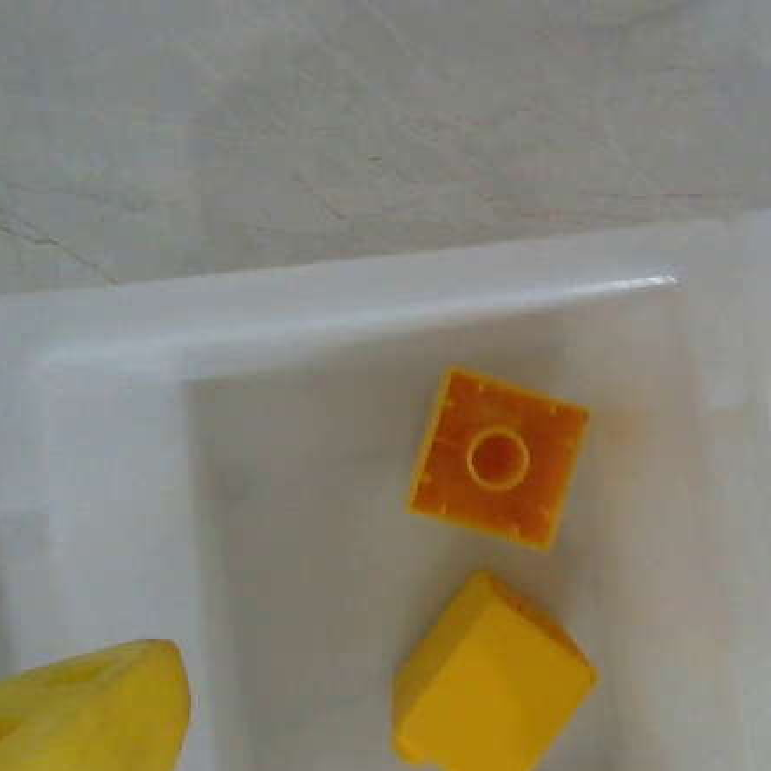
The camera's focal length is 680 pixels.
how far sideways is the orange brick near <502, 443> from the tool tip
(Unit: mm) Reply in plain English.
For the orange brick near <502, 443>: 4 millimeters right.
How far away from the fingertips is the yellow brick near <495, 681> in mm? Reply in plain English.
Around 63 millimeters to the yellow brick near <495, 681>.
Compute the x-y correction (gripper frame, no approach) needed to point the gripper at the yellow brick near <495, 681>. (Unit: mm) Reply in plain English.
You'd move 2 millimeters right and 46 millimeters down.
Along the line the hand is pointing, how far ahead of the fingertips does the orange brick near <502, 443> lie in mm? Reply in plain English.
That'd be 65 millimeters.
